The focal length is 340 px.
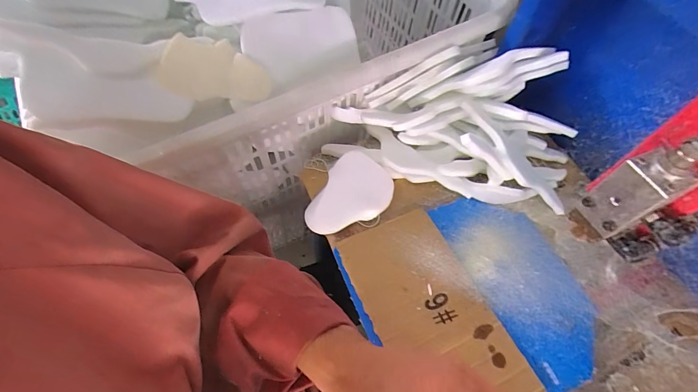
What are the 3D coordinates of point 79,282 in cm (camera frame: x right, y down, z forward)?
(-16.3, 5.3, 20.8)

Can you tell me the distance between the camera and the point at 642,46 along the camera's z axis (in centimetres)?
49.7

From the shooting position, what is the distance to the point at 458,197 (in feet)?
1.901

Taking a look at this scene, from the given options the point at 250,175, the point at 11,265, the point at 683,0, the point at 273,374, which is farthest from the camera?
the point at 250,175

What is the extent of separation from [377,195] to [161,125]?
0.321m

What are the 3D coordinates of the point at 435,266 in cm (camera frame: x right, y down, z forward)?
(12.7, 10.4, 50.7)

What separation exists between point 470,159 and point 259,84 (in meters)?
0.362

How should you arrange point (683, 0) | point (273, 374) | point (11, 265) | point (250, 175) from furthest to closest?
point (250, 175) → point (683, 0) → point (273, 374) → point (11, 265)

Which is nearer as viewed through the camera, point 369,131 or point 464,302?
point 464,302

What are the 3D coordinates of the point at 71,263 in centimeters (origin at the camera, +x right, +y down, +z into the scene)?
(-16.9, 4.1, 20.9)

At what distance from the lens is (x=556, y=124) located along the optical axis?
0.586 m

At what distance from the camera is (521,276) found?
51.3cm

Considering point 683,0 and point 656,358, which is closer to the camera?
point 683,0

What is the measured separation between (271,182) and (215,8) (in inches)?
12.96

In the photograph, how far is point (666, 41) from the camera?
0.463 meters

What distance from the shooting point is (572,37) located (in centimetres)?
59.0

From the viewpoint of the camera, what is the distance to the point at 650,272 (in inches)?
21.08

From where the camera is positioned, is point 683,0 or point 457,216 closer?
point 683,0

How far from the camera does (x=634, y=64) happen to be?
508 mm

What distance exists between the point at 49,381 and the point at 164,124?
35.9 centimetres

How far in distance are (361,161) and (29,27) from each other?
47.3 cm

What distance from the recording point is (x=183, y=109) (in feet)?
1.536

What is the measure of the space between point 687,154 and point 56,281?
15.47 inches
